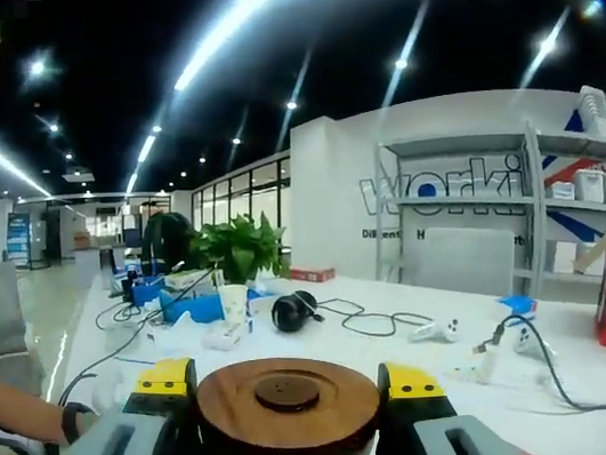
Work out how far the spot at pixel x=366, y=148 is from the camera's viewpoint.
~287.2 cm
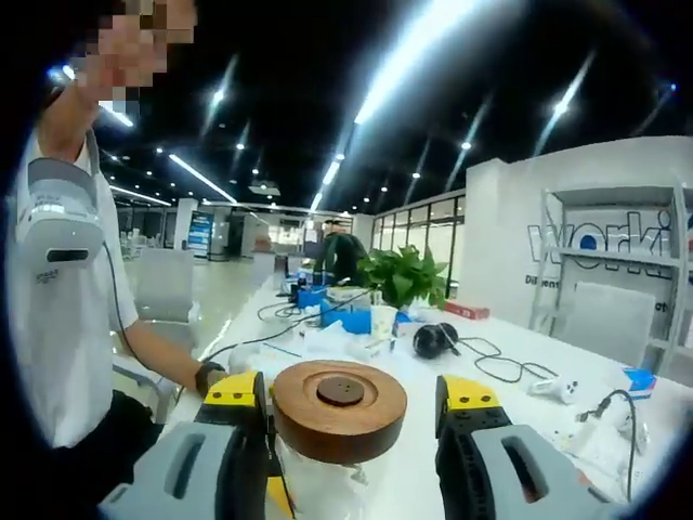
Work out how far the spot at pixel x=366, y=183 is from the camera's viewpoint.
~470.1 cm
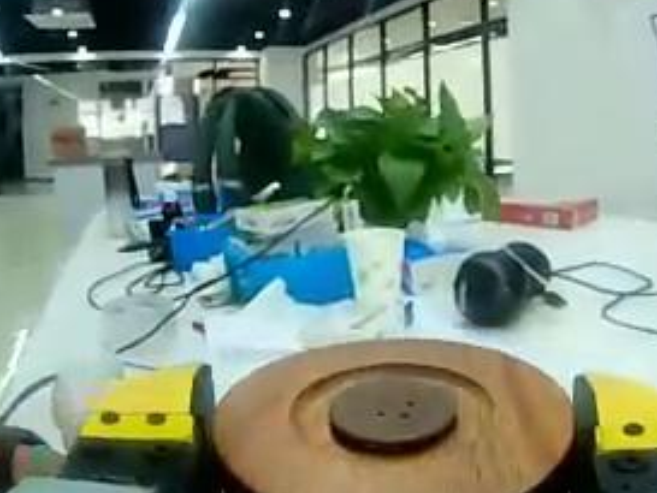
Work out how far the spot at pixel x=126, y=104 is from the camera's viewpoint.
~529.7 cm
